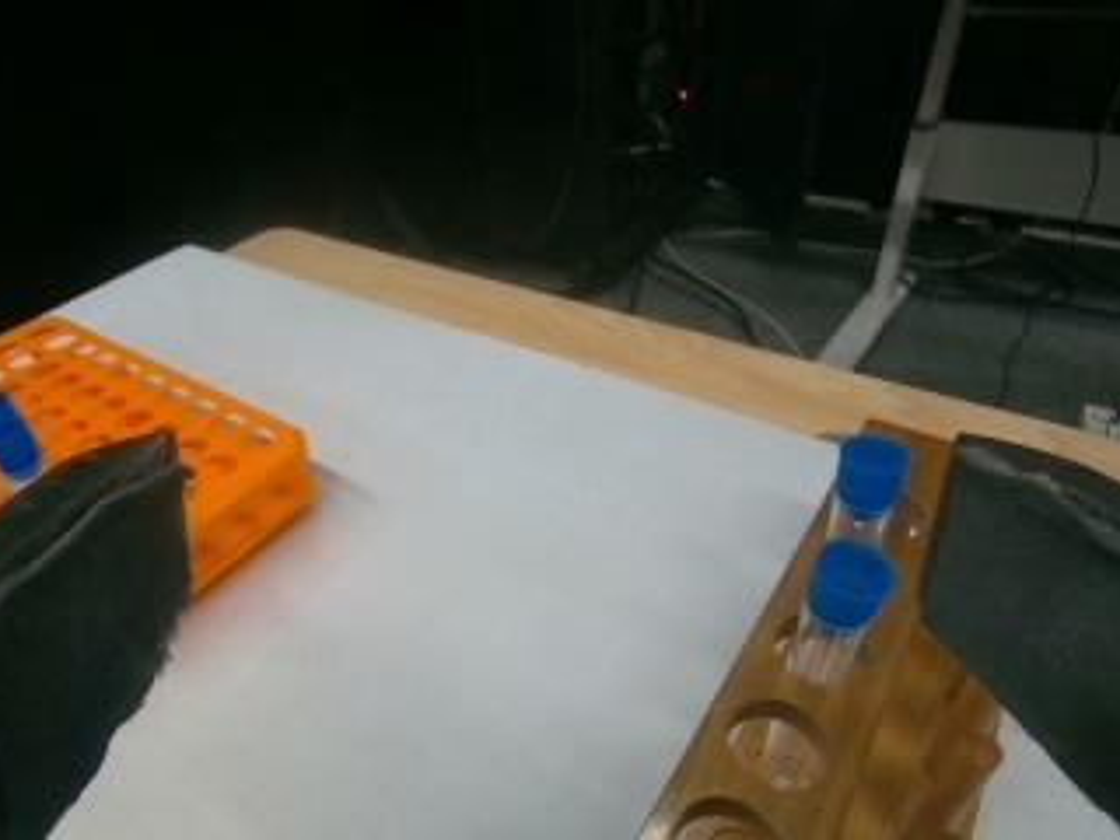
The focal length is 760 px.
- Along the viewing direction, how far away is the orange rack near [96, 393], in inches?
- Around 15.9in
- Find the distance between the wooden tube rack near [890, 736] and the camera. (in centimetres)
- Around 17.9cm
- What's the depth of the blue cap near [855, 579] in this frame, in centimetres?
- Around 16.5cm
